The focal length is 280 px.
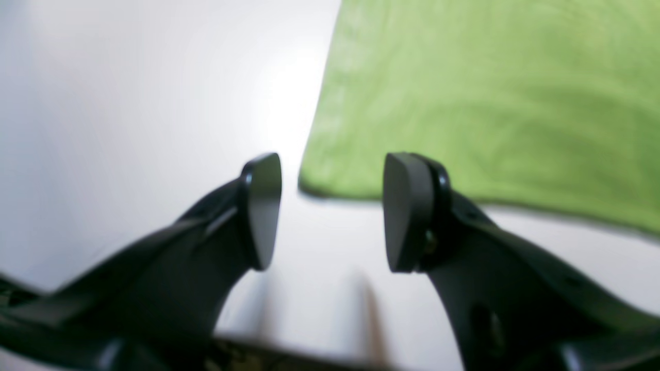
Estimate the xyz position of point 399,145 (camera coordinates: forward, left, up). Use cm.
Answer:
(18.3, -4.2, 2.8)

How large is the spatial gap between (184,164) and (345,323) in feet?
0.422

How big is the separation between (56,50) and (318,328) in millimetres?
254

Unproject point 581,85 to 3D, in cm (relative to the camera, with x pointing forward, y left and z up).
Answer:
(20.9, -18.6, 7.8)

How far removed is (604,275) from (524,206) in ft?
0.189

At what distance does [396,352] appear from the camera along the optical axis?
141 millimetres

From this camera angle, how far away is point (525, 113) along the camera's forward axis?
19.7 cm

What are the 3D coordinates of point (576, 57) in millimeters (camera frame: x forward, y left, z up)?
(217, -189, 103)

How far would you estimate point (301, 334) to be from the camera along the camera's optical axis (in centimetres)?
14.1

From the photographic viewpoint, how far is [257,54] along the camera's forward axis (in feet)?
0.647

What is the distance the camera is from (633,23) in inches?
9.21

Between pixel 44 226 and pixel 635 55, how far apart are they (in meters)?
0.429

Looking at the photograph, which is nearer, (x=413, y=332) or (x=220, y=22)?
(x=413, y=332)

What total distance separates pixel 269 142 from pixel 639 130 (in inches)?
10.28

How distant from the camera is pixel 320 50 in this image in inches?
8.04

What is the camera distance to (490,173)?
0.179 m

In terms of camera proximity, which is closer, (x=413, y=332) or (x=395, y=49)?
(x=413, y=332)

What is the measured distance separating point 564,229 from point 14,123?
1.135 ft

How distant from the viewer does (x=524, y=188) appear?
17.7 centimetres

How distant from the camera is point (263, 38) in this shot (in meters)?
0.203
